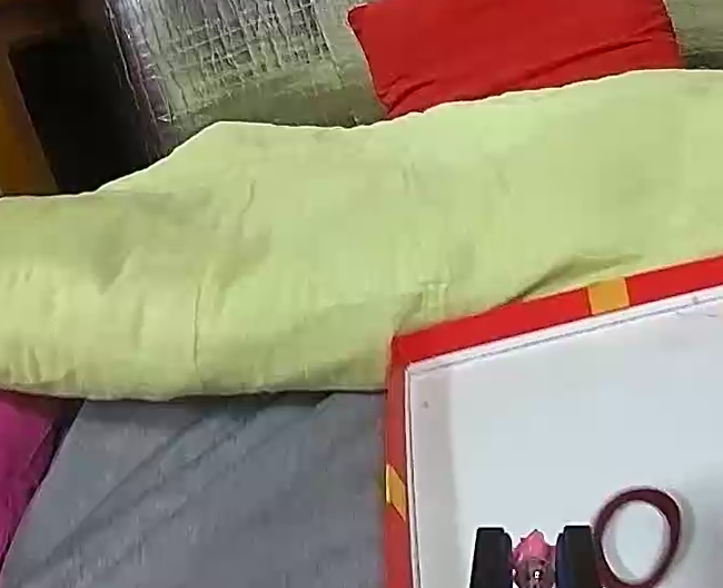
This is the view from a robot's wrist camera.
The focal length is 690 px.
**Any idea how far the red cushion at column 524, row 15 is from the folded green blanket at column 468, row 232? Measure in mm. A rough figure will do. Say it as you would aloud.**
five hundred thirty-seven millimetres

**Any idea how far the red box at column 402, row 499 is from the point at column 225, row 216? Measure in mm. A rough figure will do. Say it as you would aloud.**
three hundred three millimetres

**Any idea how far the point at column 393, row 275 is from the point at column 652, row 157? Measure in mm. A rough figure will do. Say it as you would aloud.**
two hundred fourteen millimetres

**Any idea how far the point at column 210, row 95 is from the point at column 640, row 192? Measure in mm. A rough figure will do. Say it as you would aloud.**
seven hundred forty-two millimetres

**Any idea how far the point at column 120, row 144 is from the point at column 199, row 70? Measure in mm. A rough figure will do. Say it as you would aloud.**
one hundred seventy-three millimetres

